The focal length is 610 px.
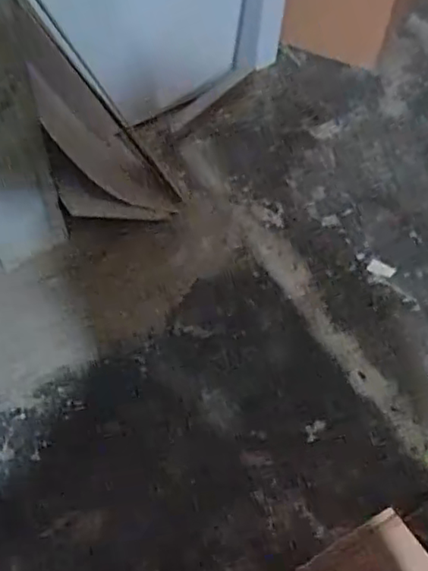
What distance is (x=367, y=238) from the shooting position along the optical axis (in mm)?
1724

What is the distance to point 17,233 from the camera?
149.7cm

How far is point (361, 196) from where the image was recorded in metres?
1.802

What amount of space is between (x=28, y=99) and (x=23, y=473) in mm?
814

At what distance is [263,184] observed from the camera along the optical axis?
5.940 feet

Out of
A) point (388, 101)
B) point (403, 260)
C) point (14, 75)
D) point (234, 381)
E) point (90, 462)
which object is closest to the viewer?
point (14, 75)

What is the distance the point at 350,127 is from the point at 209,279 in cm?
72.7

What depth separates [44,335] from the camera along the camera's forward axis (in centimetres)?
146.4

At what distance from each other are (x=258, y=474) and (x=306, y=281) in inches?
21.24

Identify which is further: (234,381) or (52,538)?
(234,381)

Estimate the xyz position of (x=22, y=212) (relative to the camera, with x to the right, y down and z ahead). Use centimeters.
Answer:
(-47.6, -18.3, 147.0)

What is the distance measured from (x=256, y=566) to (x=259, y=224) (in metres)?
0.905

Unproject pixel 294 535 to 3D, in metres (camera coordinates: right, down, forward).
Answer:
(0.163, 0.516, 1.271)

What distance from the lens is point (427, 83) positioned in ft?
6.842

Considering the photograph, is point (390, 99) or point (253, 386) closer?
point (253, 386)

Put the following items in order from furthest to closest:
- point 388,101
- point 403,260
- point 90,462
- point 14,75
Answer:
point 388,101, point 403,260, point 90,462, point 14,75

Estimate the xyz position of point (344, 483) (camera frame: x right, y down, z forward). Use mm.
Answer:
(279, 427, 1345)

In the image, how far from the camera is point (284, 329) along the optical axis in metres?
1.566

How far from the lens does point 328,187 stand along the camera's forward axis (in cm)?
183.0

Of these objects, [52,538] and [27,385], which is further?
[27,385]

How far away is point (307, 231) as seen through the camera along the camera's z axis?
5.704 ft

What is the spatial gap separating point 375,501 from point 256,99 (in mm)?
1253

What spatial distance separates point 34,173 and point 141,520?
32.59 inches
